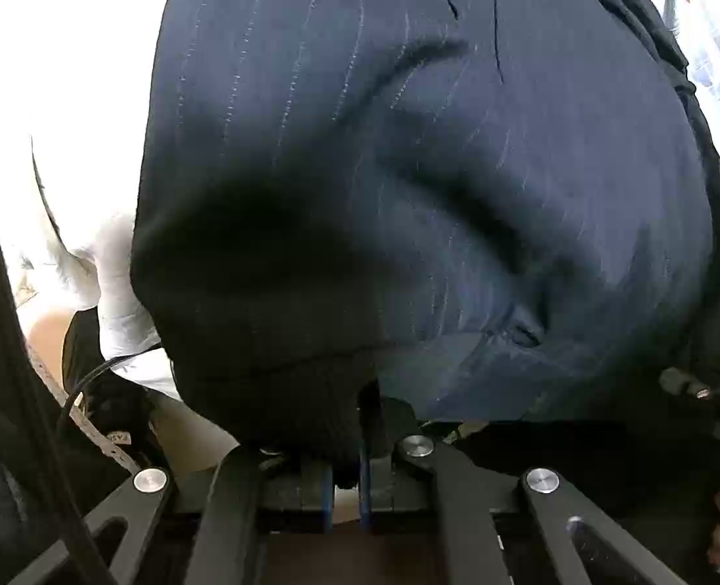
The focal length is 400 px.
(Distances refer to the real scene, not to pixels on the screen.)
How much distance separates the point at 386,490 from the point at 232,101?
0.077m

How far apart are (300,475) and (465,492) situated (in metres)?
0.033

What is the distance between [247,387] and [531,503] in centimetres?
5.9

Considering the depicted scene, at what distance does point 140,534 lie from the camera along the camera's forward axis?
0.050 m

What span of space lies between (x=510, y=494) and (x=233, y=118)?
0.086 m

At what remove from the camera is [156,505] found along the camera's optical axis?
0.057 meters

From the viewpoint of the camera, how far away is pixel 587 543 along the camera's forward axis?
5.3 cm

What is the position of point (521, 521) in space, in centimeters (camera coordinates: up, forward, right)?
(-4.4, 6.4, 3.1)

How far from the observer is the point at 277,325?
0.075 meters

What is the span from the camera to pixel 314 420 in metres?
0.079

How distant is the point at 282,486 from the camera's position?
72 millimetres

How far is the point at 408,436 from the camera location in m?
0.083

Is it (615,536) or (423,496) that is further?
(423,496)

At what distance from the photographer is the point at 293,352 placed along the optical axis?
0.077 meters

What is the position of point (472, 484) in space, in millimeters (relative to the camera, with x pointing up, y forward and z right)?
(-36, 68, 21)

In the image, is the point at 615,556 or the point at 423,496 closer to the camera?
the point at 615,556
